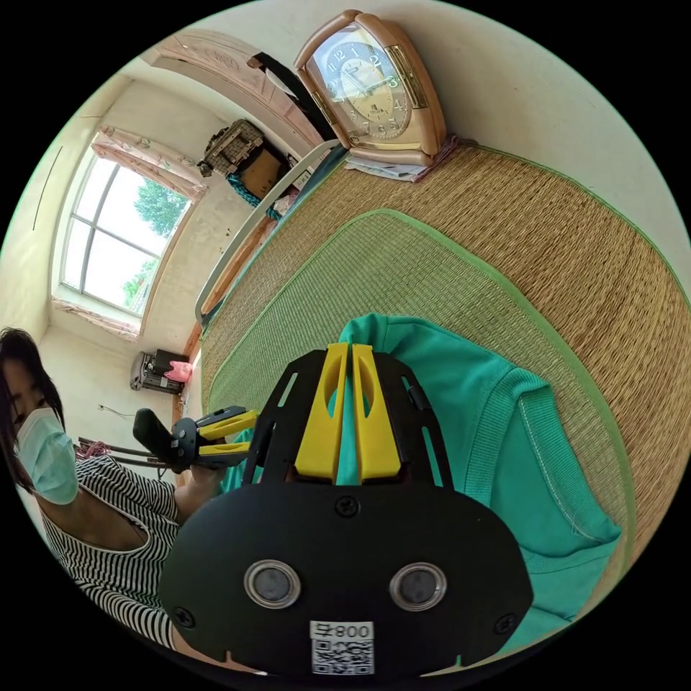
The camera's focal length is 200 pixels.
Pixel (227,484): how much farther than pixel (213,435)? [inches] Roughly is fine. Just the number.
5
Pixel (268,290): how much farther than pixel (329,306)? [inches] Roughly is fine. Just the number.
6
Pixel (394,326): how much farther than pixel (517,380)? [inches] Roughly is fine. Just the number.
3
